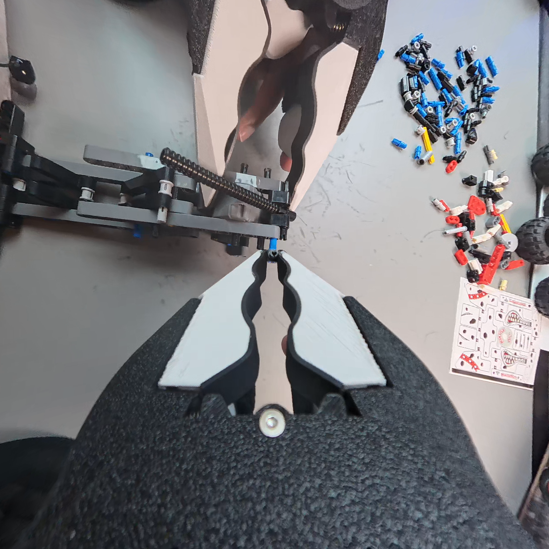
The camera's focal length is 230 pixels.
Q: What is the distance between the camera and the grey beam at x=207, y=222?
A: 5.6 in
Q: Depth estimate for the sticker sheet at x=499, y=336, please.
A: 10.6 in
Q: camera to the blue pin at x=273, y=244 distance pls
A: 5.9 in
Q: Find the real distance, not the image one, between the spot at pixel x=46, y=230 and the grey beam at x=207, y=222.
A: 4.6 in
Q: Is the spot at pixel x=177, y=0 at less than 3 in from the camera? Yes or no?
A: No
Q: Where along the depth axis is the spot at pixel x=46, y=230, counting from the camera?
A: 6.2 in
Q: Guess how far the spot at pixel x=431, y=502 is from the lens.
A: 1.6 in
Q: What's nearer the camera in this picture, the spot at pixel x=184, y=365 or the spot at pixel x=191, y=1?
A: The spot at pixel x=184, y=365
